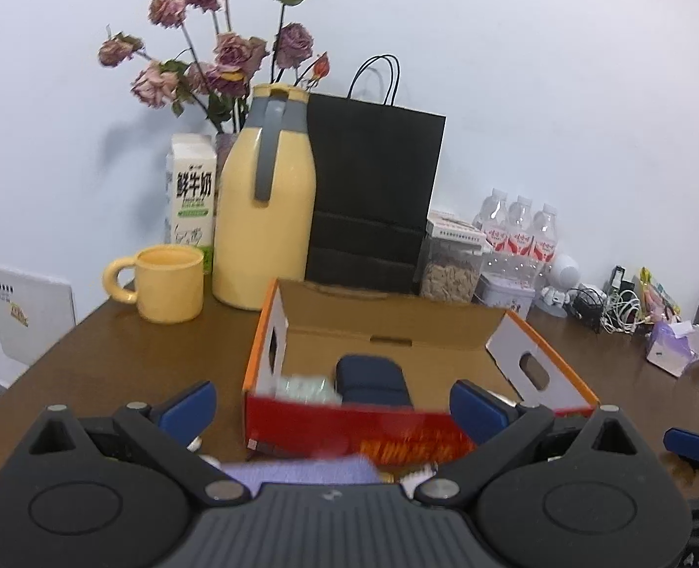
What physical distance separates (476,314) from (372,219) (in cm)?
23.9

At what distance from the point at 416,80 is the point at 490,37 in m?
0.199

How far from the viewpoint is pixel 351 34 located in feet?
1.947

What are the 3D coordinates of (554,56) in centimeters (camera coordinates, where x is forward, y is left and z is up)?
(59.4, -45.0, 49.5)

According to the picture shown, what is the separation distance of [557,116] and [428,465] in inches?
29.19

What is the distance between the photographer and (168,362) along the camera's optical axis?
356 millimetres

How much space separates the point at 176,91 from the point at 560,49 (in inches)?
30.56

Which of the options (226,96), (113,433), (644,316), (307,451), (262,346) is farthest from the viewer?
(644,316)

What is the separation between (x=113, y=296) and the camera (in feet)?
1.381

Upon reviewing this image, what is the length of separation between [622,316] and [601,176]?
333mm

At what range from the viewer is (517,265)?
2.307ft

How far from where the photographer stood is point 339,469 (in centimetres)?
19.4

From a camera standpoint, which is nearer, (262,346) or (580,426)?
(580,426)

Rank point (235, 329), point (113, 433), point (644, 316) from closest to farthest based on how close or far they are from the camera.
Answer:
point (113, 433)
point (235, 329)
point (644, 316)

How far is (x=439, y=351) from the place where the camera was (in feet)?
1.585

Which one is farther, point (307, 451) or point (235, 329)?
point (235, 329)

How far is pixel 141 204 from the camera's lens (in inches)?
27.53

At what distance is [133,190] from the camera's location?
2.254 feet

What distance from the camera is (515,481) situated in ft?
0.190

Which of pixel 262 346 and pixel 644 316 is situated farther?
pixel 644 316

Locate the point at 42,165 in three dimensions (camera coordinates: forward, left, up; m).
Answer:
(0.646, 0.765, 0.306)

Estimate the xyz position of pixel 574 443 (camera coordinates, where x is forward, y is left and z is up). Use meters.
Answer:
(0.070, -0.054, -0.037)

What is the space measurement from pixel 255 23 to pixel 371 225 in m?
0.475
